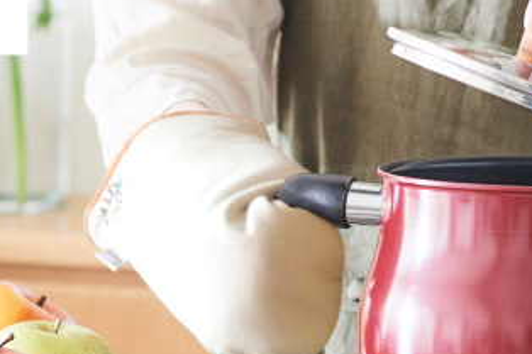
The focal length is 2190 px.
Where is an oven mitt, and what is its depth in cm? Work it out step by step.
Pixel: (221, 239)
Endpoints: (133, 138), (319, 348)
Span in the image = sqrt((319 - 133)^2 + (348 - 138)^2) = 281 px
Actual span ≈ 15.6 cm
Distance = focal length * actual span / span in the image = 2190 * 15.6 / 281 = 121.6 cm
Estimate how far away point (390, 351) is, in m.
1.067
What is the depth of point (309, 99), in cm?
163.9
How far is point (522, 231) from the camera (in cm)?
102.6
